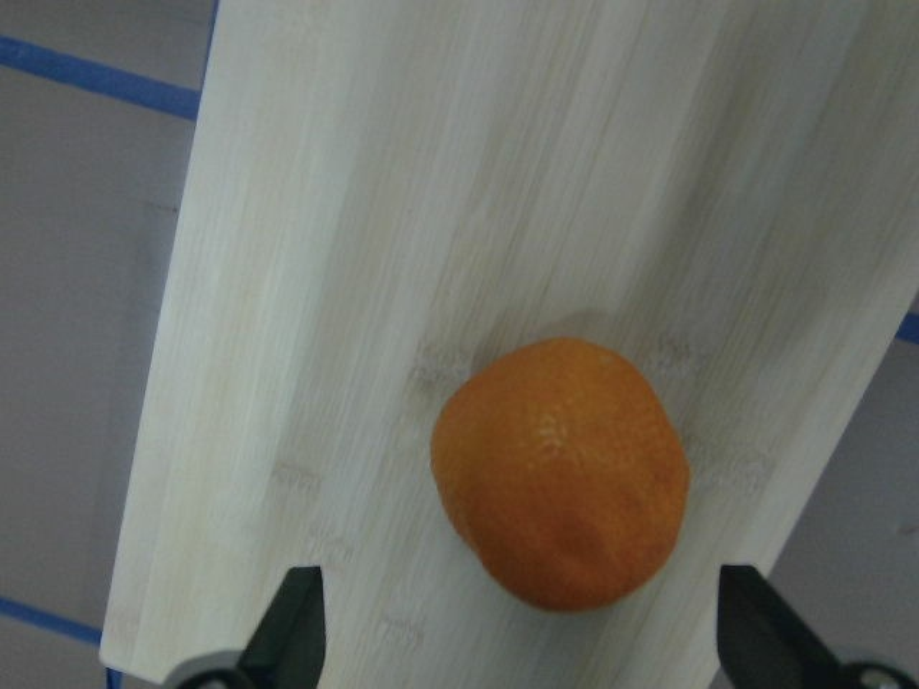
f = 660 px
Which way is the orange at pixel column 560, row 467 from the hand, and how far along each of the hand's axes?
right by 1.1 centimeters, up by 2.9 centimeters, forward by 0.1 centimeters

